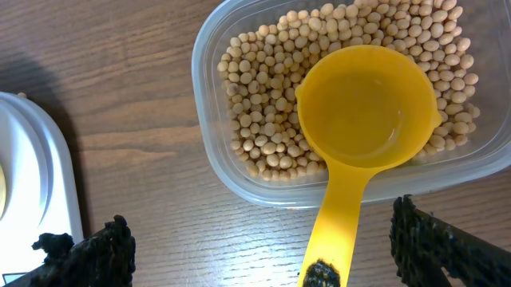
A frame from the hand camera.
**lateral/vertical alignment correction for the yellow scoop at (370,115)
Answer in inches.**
right 2.6; up 0.9

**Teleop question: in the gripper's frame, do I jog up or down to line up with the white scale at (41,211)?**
down

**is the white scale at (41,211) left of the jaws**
Yes

